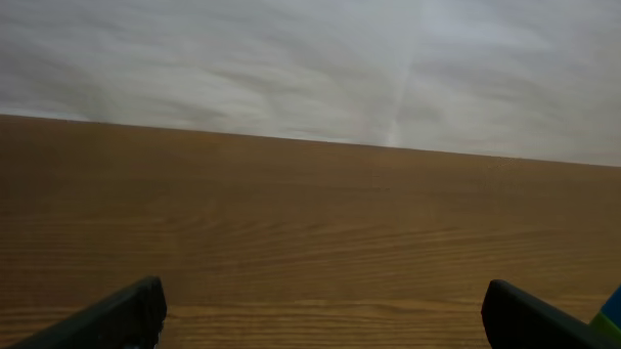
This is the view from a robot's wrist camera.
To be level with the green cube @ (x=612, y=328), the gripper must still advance 10 centimeters.
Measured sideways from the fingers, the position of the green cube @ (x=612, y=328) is 20 centimeters right.
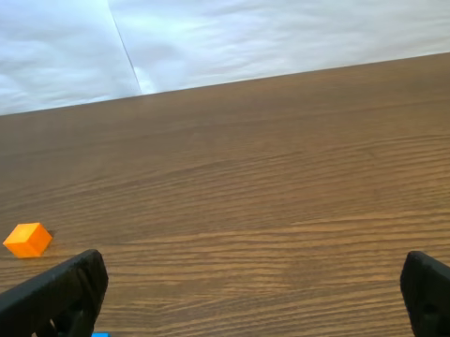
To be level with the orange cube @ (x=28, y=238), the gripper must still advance 17 centimeters.
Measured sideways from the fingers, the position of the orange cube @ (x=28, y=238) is 24 centimeters left.
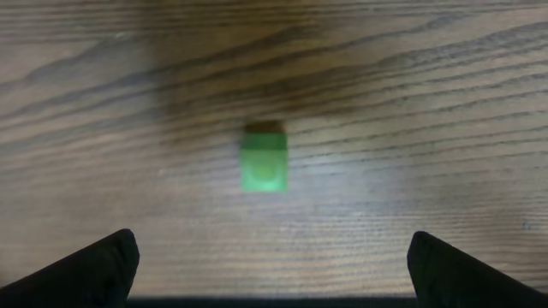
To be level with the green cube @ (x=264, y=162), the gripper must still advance 6 centimeters.
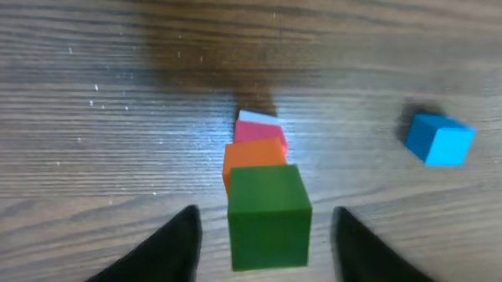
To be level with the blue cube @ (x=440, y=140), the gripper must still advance 8 centimeters.
